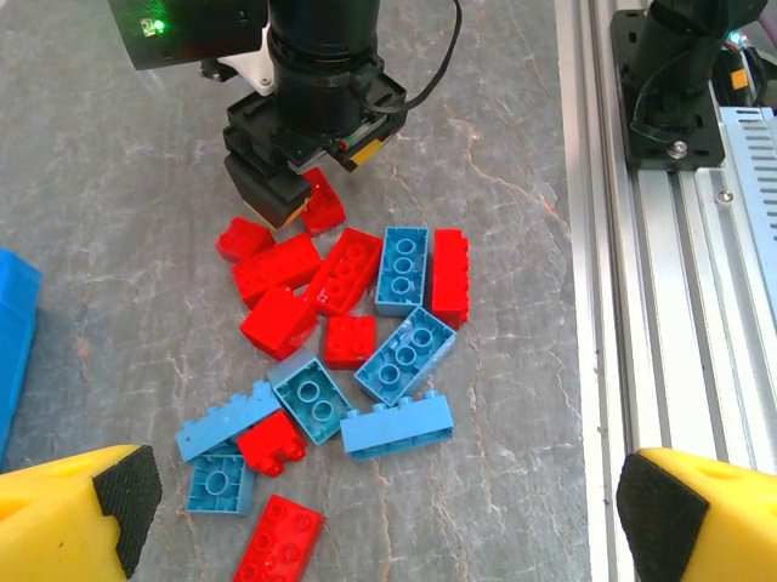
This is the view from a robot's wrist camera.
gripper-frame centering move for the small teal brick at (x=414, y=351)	Right: 1.6 cm, down: 9.4 cm
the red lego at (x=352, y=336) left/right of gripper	Left
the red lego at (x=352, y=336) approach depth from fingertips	20.4 cm
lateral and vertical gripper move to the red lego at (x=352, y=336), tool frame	Left: 2.4 cm, down: 9.3 cm
